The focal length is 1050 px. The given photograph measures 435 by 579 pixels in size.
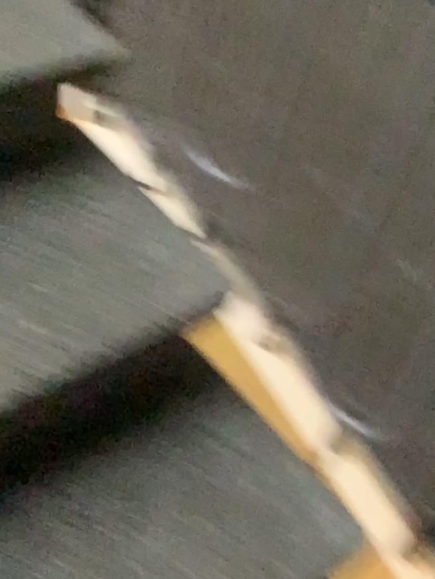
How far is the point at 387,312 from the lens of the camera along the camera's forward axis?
235 centimetres

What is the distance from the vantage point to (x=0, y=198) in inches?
50.5

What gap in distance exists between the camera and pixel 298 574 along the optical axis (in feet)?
4.04

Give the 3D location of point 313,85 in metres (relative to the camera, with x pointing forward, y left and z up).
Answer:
(2.90, -0.27, 0.57)

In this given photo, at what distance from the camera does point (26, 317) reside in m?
1.17

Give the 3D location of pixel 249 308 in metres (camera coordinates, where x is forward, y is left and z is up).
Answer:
(2.32, -0.07, -0.04)

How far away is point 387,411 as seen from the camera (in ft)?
7.25

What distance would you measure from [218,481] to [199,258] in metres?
0.28

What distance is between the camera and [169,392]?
4.23 ft

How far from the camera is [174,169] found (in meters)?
2.53

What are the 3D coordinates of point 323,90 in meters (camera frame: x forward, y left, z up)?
(2.89, -0.29, 0.55)

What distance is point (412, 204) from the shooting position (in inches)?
101

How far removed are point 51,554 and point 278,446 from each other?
35 centimetres

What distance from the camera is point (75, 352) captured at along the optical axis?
1188mm
